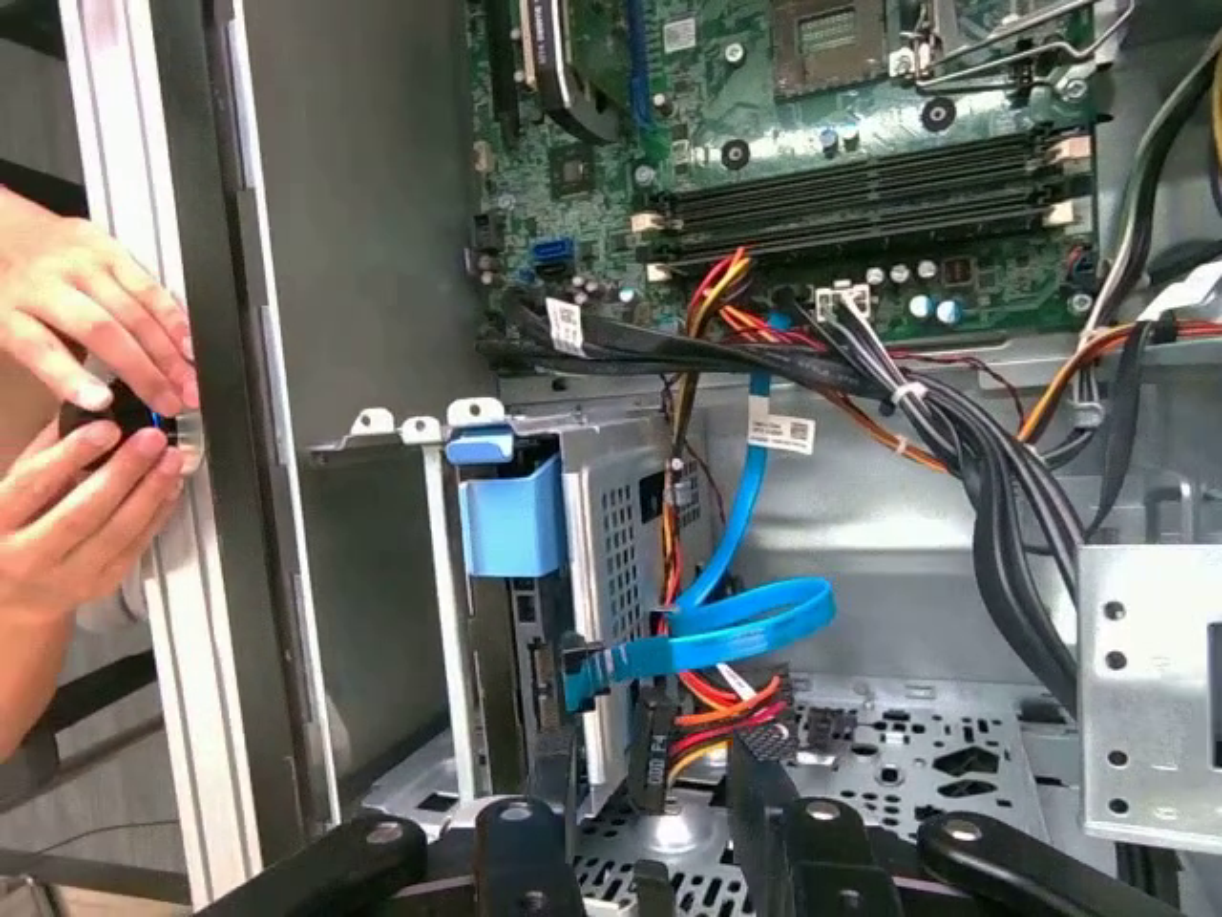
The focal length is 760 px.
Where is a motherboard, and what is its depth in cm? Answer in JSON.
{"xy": [892, 151], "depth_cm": 28.0}
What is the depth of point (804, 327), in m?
0.25
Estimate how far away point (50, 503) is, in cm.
41.4
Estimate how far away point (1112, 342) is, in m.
0.24
